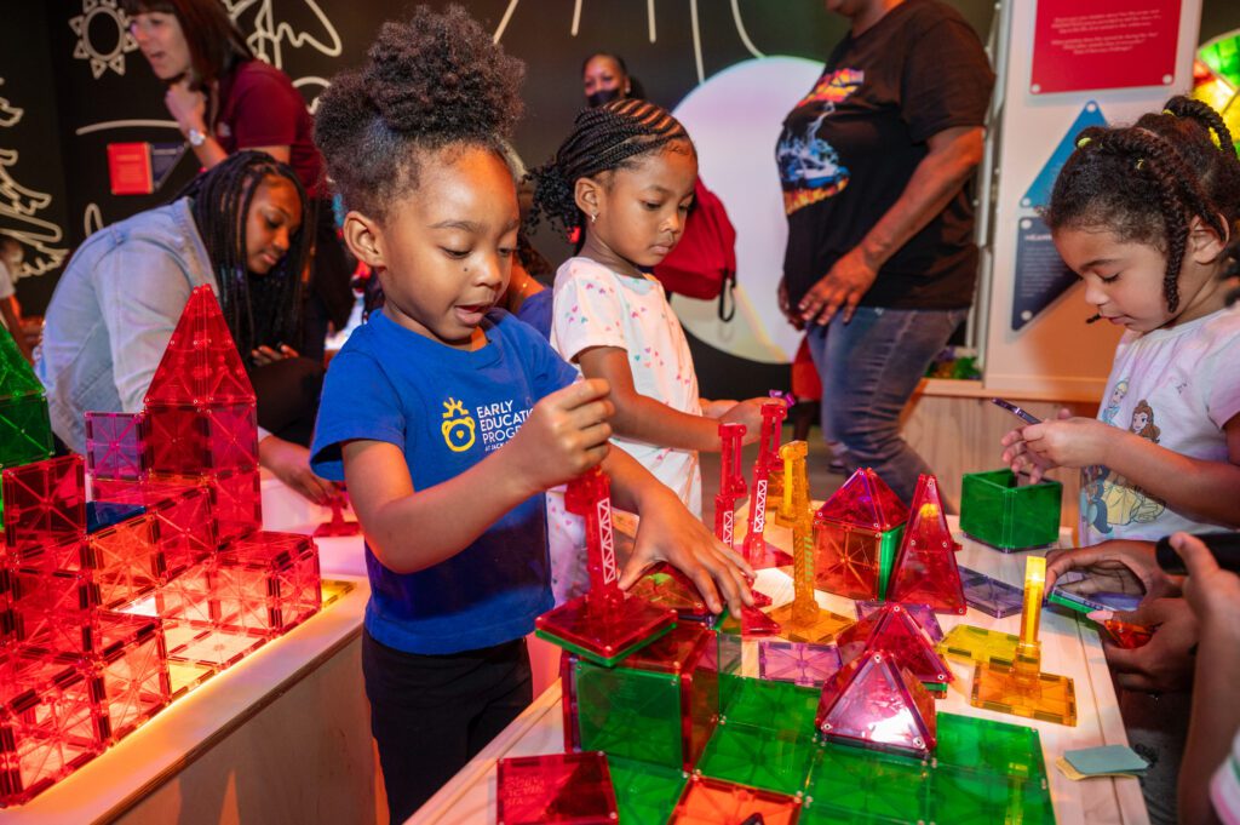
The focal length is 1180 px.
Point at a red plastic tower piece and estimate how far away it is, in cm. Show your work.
Pixel: (604, 600)
Edges: (586, 473), (612, 664)
Size in the image = √((612 - 586)² + (664 - 473)²) = 193 px
True size ≈ 14.9 cm
Distance = focal length · true size / size in the image = 1180 · 14.9 / 193 = 91.1 cm
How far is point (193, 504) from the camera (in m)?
1.185
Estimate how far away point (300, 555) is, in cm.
124.1
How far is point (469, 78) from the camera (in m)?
1.043
